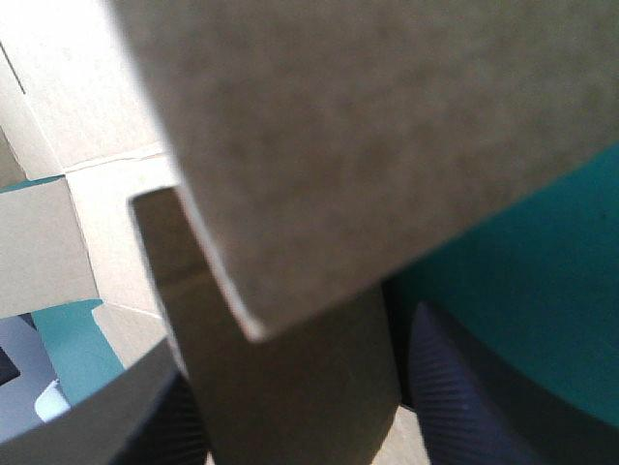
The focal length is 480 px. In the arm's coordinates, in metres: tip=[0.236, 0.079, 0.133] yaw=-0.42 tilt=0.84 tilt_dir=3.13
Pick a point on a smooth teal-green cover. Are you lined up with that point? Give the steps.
Smooth teal-green cover: at (529, 280)
Spot straight below the gripper: (313, 335)
Error right in the picture ~ 0.030 m
Error up in the picture ~ 0.008 m
Picture right, in the arm's axes = (cos(yaw), sin(yaw)) = (cos(-0.42), sin(-0.42)) = (0.913, -0.408)
Picture up, in the arm's axes = (-sin(yaw), cos(yaw)) = (0.408, 0.913)
Move = error right * picture right + error up * picture up = 0.030 * (0.913, -0.408) + 0.008 * (0.408, 0.913) = (0.031, -0.005) m
Target = tip + move = (0.236, 0.079) + (0.031, -0.005) = (0.267, 0.074) m
Length of the move = sqrt(0.031**2 + (-0.005)**2) = 0.031 m
Lined up (within 0.02 m)? 0.031 >= 0.02, so no
